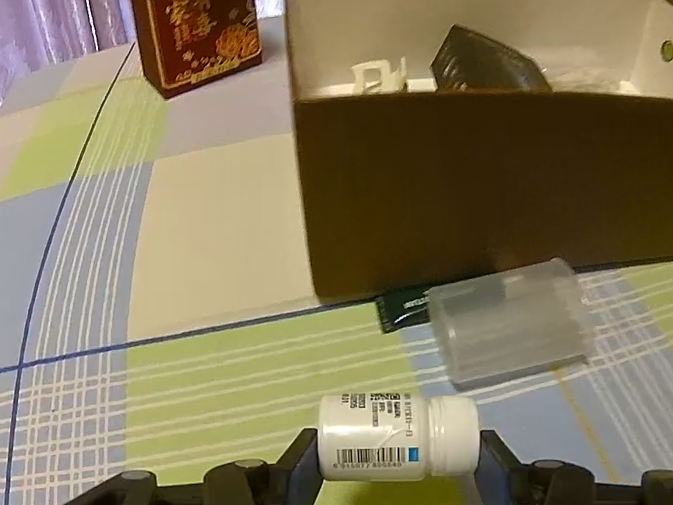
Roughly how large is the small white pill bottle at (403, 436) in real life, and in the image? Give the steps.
True size ≈ 4.6 cm
Endpoints: (317, 436), (479, 436)
Apparent size = 479 - 317 = 162 px
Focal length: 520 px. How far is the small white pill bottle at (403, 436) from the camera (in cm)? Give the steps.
Depth = focal length × true size / apparent size = 520 × 4.6 / 162 = 14.8 cm
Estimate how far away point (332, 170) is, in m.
0.215
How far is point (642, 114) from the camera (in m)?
0.215
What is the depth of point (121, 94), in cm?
43.0
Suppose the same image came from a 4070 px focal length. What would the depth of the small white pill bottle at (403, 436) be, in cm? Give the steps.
Depth = focal length × true size / apparent size = 4070 × 4.6 / 162 = 115.6 cm
